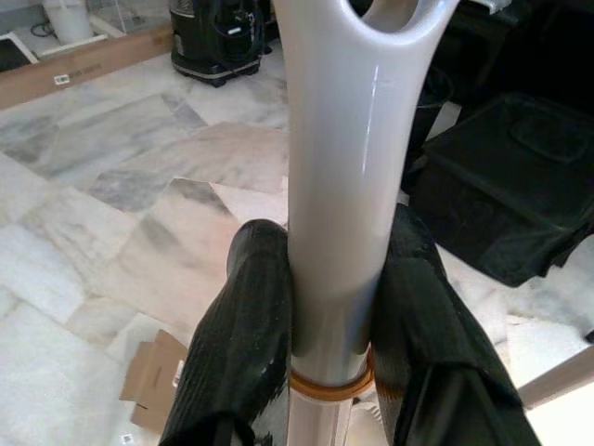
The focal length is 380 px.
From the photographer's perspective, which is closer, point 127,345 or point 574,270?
point 127,345

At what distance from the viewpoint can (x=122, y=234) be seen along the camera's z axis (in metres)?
0.94

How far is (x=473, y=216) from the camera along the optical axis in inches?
34.42

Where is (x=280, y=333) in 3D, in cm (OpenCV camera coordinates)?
(-0.4, 1.8, 6.3)

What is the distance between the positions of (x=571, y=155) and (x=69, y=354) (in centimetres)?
121.6

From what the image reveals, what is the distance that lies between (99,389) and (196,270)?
0.30 m

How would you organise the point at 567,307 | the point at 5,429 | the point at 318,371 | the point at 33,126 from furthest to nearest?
1. the point at 33,126
2. the point at 567,307
3. the point at 5,429
4. the point at 318,371

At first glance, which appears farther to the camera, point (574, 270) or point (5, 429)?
point (574, 270)

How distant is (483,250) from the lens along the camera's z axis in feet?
2.94

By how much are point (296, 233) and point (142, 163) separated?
1167mm

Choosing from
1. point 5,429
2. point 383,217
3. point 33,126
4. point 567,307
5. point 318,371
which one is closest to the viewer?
point 383,217

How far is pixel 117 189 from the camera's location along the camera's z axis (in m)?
1.04

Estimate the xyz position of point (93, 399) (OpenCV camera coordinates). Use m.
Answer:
(-0.396, 0.334, 0.702)

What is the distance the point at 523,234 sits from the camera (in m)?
0.82

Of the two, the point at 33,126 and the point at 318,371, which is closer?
the point at 318,371

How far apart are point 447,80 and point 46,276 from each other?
1134 mm

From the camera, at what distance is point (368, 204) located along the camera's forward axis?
0.210ft

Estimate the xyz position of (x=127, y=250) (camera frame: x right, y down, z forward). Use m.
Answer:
(-0.428, 0.068, 0.914)

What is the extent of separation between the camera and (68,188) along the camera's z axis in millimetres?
1034

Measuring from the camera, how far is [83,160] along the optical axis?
1113 mm

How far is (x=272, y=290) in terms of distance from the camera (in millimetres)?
68

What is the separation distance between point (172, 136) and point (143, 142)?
91mm

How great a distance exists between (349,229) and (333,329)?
0.083ft
